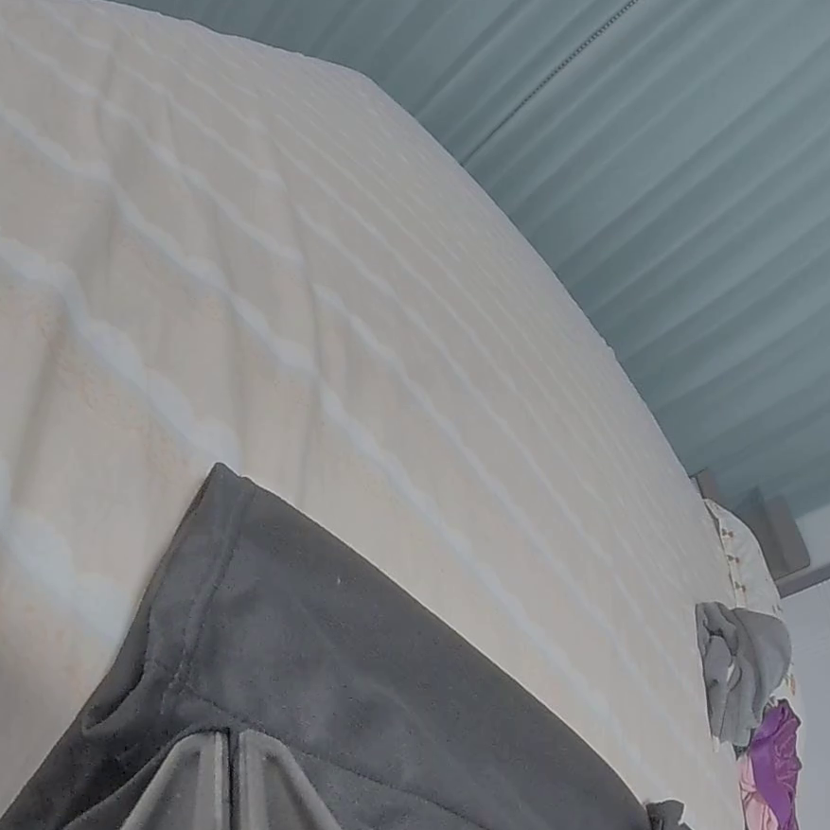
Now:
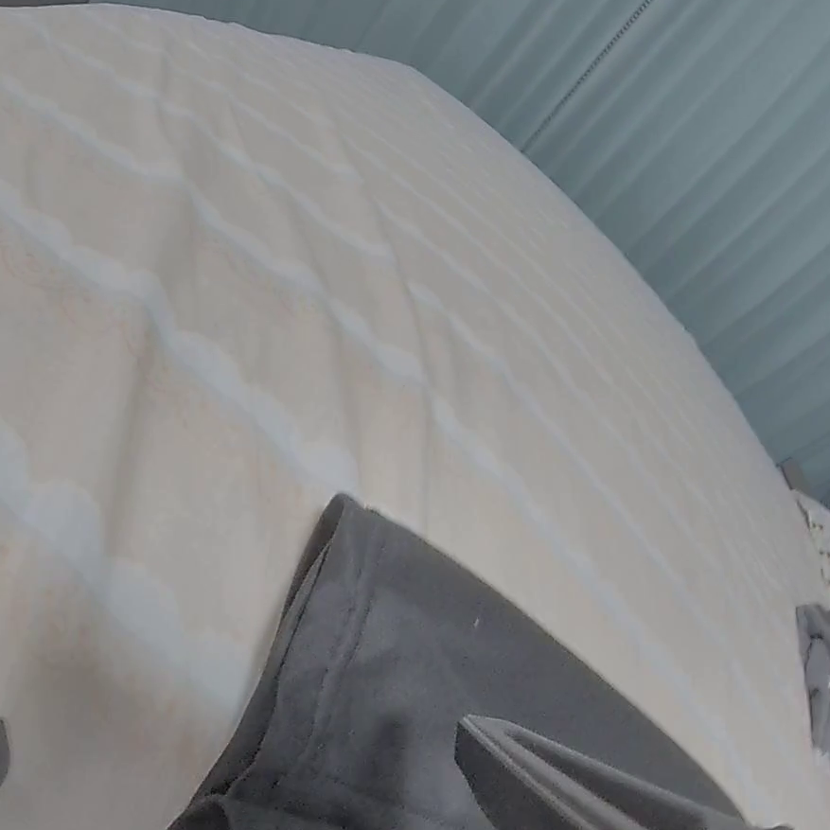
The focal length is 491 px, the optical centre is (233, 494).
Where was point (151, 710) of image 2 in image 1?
[43, 636]
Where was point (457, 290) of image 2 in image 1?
[363, 293]
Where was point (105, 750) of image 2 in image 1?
[2, 668]
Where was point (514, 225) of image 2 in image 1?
[435, 235]
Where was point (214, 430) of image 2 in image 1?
[113, 406]
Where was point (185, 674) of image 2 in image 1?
[74, 608]
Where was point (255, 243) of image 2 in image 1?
[170, 242]
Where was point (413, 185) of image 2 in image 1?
[336, 192]
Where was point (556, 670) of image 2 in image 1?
[415, 630]
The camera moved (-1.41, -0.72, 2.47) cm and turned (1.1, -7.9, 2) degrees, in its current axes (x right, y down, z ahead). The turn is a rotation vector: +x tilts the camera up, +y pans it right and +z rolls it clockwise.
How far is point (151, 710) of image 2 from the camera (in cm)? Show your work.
Same point in image 1: (43, 636)
Lens distortion: too large to triangulate
Depth: about 10.9 cm
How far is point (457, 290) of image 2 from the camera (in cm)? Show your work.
Same point in image 1: (363, 293)
Lens distortion: too large to triangulate
Depth: about 27.9 cm
